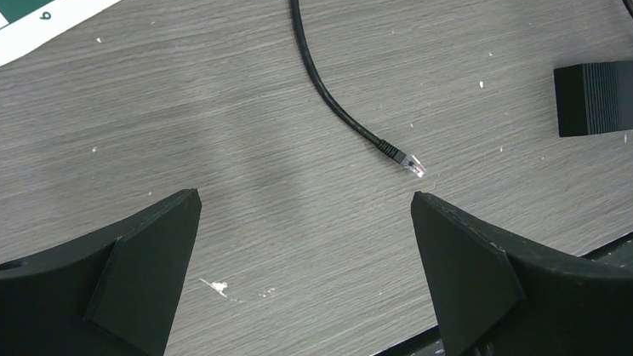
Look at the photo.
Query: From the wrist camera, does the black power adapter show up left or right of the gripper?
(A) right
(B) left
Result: A
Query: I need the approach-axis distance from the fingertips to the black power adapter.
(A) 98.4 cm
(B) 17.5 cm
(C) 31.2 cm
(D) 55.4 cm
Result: B
